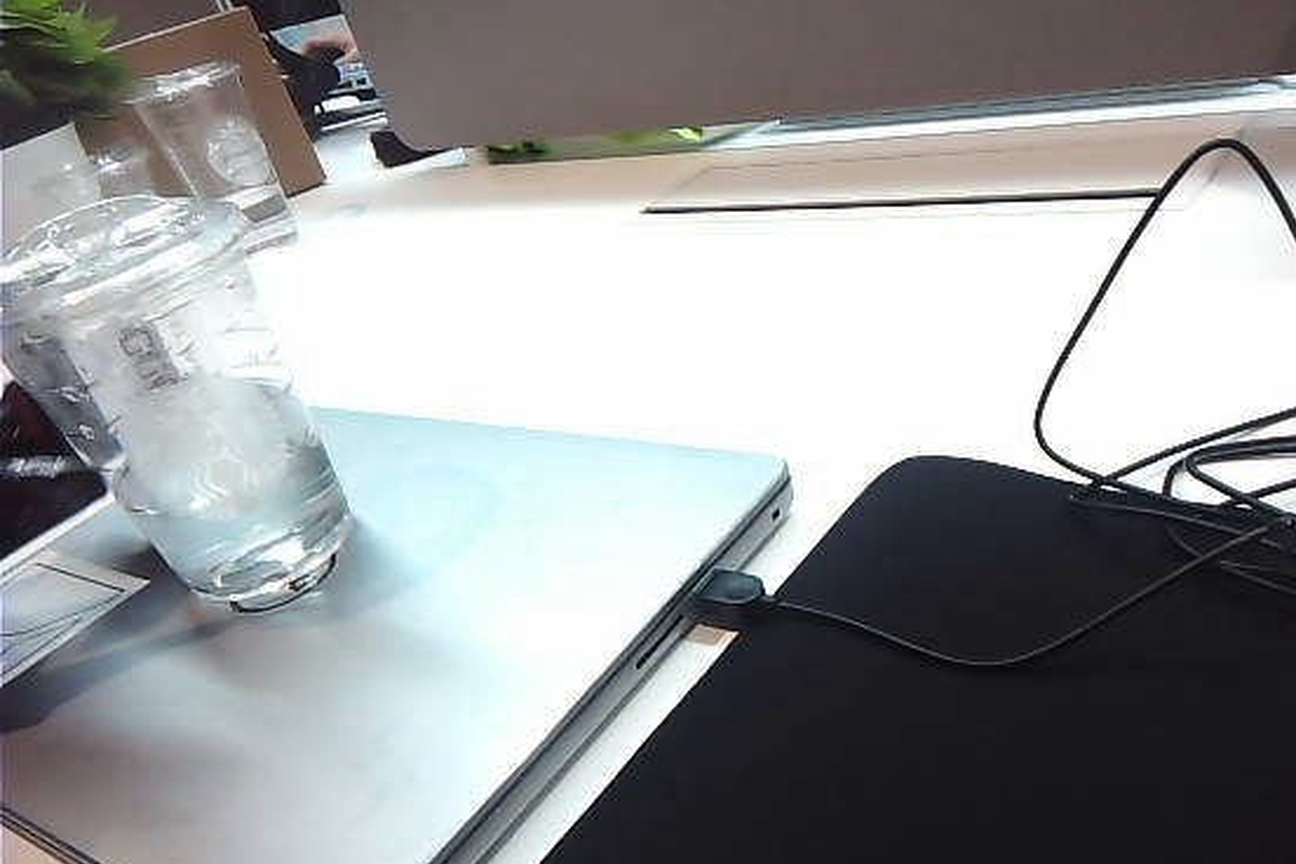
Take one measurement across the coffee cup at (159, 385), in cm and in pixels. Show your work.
Actual span ≈ 14.8 cm
Edge pixels: (96, 205), (238, 608)
Span in the image = √((238 − 96)² + (608 − 205)²) = 427 px
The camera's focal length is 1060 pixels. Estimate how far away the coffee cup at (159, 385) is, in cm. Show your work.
Distance = focal length × actual span ÷ span in the image = 1060 × 14.8 ÷ 427 = 36.7 cm
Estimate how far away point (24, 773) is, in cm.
33.8
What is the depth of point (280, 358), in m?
0.383
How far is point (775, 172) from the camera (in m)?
0.766
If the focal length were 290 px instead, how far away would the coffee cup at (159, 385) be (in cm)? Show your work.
Distance = focal length × actual span ÷ span in the image = 290 × 14.8 ÷ 427 = 10.1 cm
